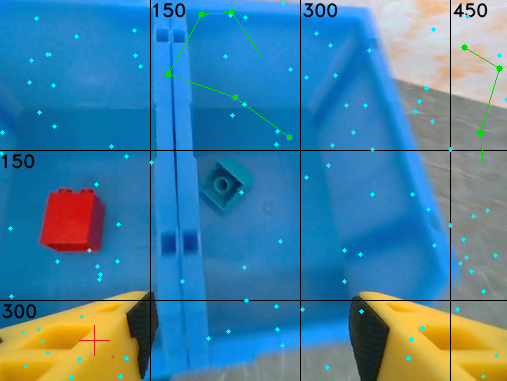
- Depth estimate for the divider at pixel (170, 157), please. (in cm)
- ~17 cm
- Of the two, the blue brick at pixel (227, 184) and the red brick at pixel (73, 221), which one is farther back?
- The blue brick
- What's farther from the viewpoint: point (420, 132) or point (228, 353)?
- Point (420, 132)
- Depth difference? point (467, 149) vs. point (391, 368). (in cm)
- ~29 cm
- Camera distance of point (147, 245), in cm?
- ~26 cm
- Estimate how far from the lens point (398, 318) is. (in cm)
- ~7 cm
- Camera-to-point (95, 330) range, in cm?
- ~7 cm
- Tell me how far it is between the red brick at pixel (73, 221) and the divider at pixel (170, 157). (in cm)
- ~11 cm
